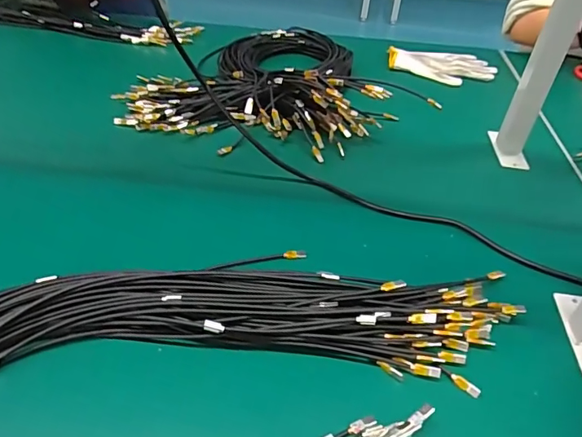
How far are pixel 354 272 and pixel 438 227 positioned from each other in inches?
4.99

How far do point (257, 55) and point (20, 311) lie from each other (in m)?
0.640

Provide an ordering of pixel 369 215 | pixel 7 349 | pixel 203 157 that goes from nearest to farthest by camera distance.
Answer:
pixel 7 349, pixel 369 215, pixel 203 157

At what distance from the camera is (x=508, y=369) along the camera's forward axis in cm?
42.1

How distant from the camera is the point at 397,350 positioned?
420mm

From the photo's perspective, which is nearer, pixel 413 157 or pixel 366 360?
pixel 366 360

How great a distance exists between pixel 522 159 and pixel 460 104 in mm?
189

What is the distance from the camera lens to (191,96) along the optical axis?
2.524ft

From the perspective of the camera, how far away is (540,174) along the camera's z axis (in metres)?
0.672

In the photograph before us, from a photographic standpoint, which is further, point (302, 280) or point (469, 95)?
point (469, 95)

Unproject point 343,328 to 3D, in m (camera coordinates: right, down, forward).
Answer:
(0.045, 0.093, 0.413)

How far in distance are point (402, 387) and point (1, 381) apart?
0.323 meters

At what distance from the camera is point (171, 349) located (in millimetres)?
462

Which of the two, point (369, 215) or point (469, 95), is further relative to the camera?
point (469, 95)

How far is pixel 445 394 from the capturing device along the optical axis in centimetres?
39.5

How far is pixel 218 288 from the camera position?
17.33 inches

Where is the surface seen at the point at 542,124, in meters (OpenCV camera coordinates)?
(0.401, -0.150, 0.773)

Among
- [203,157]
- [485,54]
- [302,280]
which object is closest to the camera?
[302,280]

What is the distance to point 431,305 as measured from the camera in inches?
17.52

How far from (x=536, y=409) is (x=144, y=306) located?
0.338 m

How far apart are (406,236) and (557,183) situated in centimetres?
26.3

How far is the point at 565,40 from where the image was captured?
0.595 meters

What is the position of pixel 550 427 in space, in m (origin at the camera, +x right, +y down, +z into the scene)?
(0.204, 0.165, 0.382)
